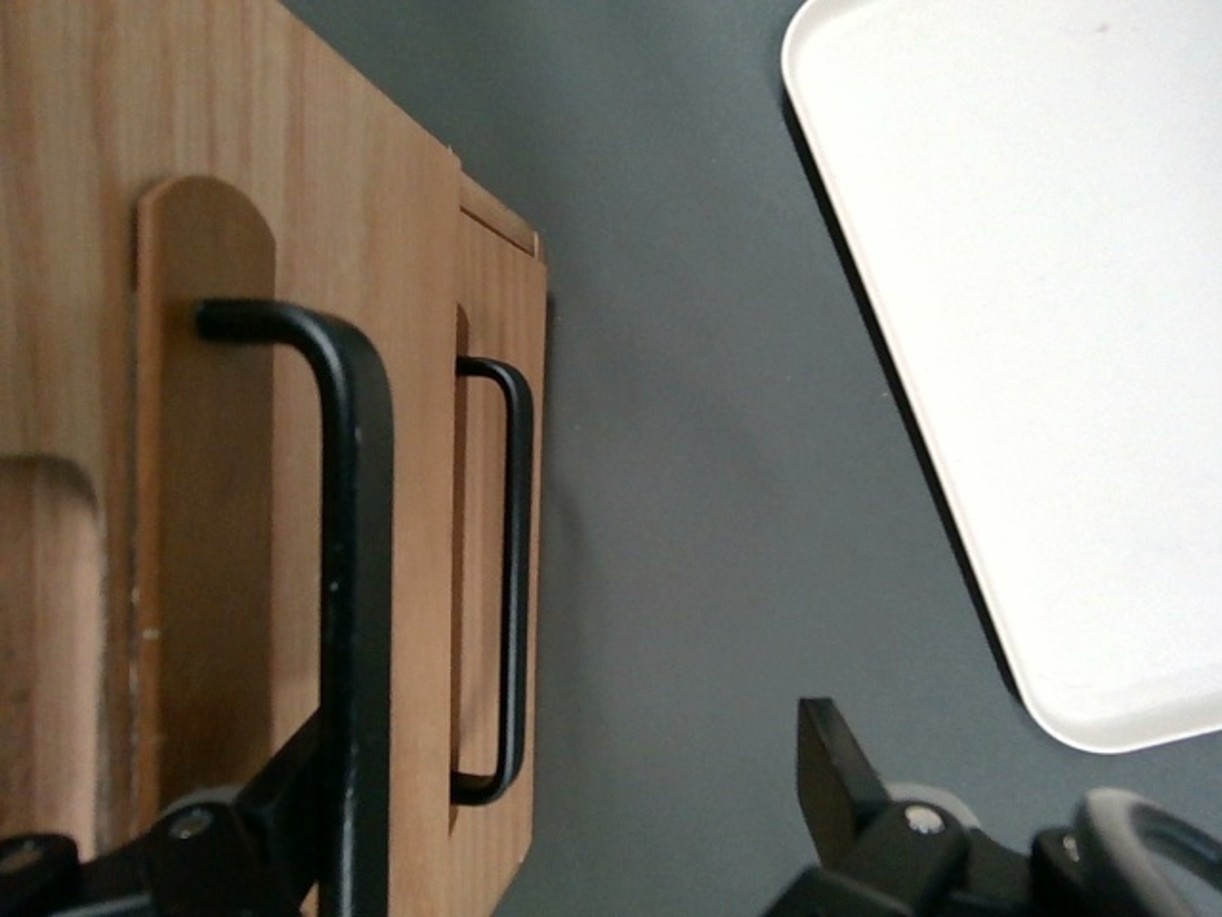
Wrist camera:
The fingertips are 23.9 cm off the table.
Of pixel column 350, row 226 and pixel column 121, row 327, pixel column 350, row 226 is lower.
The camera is 38.4 cm above the table.
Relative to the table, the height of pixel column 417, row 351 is 17.6 cm.
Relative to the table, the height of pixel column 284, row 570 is 24.0 cm.
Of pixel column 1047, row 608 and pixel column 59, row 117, pixel column 59, row 117 is higher.
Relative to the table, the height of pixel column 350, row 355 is 26.3 cm.
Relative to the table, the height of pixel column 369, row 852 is 27.6 cm.
